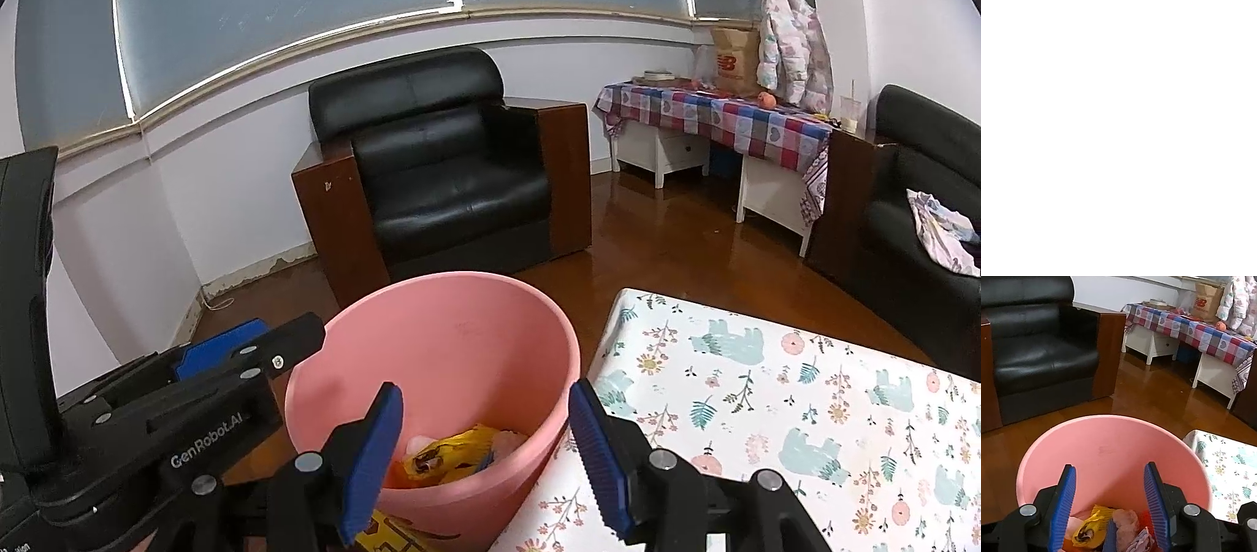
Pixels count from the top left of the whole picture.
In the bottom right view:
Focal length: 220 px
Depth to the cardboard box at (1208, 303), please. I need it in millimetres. 1616 millimetres
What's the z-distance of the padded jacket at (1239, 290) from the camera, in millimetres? 1344 millimetres
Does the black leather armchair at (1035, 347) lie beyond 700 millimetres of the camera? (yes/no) yes
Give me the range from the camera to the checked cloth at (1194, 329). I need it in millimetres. 1528 millimetres
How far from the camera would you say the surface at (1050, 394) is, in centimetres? 107.4 centimetres
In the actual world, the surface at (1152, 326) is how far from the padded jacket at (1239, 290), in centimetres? 85.4 centimetres
